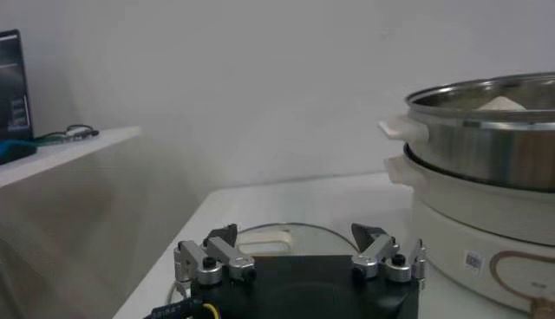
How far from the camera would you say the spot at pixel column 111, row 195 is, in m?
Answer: It's roughly 0.817 m from the lens.
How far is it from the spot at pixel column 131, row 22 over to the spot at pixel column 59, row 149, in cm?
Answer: approx 36.6 cm
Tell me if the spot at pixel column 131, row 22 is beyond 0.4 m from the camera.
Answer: Yes
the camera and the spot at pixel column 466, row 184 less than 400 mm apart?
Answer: Yes
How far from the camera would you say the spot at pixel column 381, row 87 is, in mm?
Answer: It's about 665 mm away.
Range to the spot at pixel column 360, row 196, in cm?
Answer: Roughly 61.6 cm.
